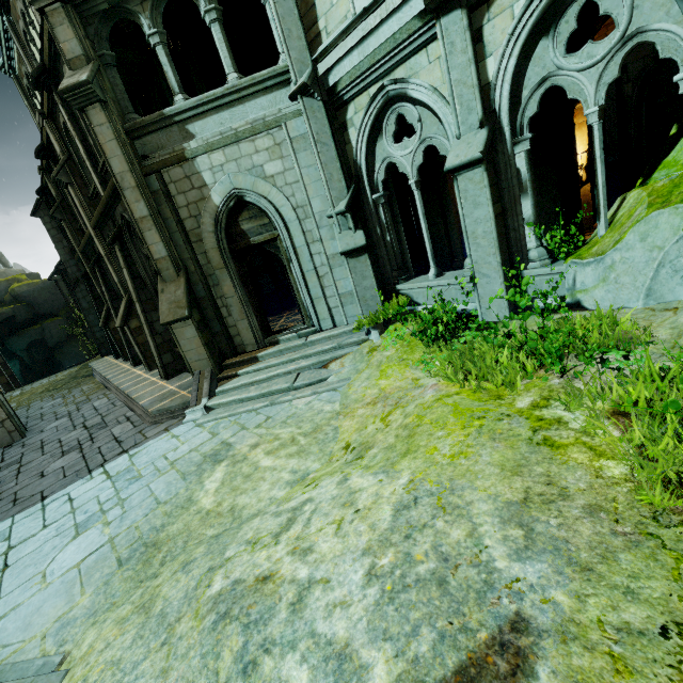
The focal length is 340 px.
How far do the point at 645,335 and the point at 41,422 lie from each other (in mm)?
16789

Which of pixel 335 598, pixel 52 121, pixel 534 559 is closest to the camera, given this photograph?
pixel 534 559

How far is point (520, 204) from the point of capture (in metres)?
5.95

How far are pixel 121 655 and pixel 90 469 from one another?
18.7ft

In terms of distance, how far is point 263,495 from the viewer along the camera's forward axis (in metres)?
4.80

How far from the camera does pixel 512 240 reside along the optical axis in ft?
20.5

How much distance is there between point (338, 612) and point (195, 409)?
6701 mm

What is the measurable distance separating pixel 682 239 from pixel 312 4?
7940mm

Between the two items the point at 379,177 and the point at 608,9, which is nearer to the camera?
the point at 608,9

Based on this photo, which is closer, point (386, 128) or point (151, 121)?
point (386, 128)

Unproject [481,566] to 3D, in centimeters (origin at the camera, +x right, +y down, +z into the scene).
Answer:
(93, 149, 226)

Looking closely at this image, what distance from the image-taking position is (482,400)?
4.17 m

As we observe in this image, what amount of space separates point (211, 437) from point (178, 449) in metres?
0.68

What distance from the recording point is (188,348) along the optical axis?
8812 mm

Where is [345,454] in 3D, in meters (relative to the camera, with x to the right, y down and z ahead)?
(0.05, 1.60, 4.86)

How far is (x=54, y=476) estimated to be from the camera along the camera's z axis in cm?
754

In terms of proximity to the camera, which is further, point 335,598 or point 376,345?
point 376,345

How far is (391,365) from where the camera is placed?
6.83m

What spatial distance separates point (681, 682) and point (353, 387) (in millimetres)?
5575

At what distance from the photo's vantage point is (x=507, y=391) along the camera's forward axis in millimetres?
4258

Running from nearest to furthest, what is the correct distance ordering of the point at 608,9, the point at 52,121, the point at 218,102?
the point at 608,9 < the point at 218,102 < the point at 52,121

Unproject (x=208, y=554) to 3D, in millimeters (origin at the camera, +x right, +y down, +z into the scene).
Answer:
(-1493, 2393, 3838)

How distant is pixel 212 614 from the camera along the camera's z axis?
2746 mm
